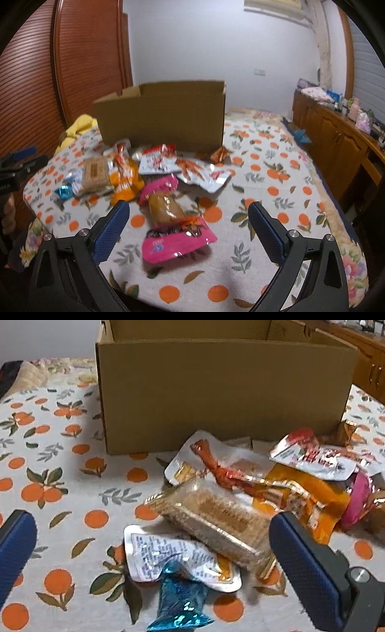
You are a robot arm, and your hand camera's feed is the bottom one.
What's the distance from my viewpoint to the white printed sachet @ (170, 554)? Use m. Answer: ~0.192 meters.
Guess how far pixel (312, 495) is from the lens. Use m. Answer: ~0.245 meters.
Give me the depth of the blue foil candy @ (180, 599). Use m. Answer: ~0.167 meters.
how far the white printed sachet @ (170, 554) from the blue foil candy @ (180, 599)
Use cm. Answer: ~3.5 centimeters.
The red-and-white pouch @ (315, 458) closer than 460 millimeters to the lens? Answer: Yes.
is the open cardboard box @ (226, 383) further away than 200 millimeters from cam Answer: Yes.
